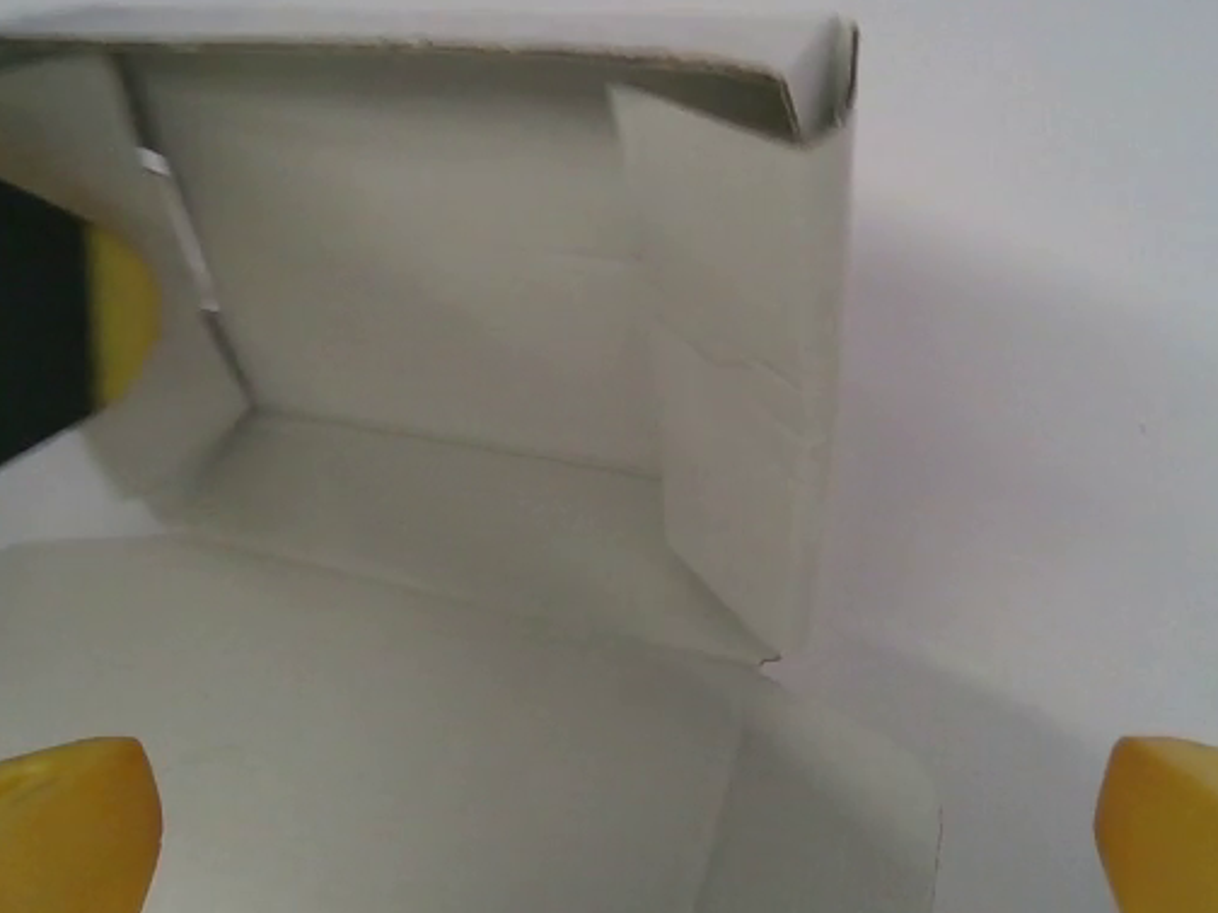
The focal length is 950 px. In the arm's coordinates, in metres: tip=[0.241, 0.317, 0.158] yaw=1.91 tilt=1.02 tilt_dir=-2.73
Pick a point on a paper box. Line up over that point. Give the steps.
Paper box: pixel (457, 322)
Where the gripper would land: (716, 902)
Gap right in the image: about -0.052 m
Gap up in the image: about 0.120 m
Image right, in the arm's axes = (cos(yaw), sin(yaw)) = (cos(1.91), sin(1.91)) = (-0.333, 0.943)
Image up, in the arm's axes = (-sin(yaw), cos(yaw)) = (-0.943, -0.333)
Move = gap right * image right + gap up * image up = -0.052 * (-0.333, 0.943) + 0.120 * (-0.943, -0.333) = (-0.096, -0.089) m
Target = tip + move = (0.241, 0.317) + (-0.096, -0.089) = (0.145, 0.228) m
Distance to move = sqrt((-0.096)^2 + (-0.089)^2) = 0.131 m
Lined up already (within 0.02 m)? 0.131 >= 0.02, so no
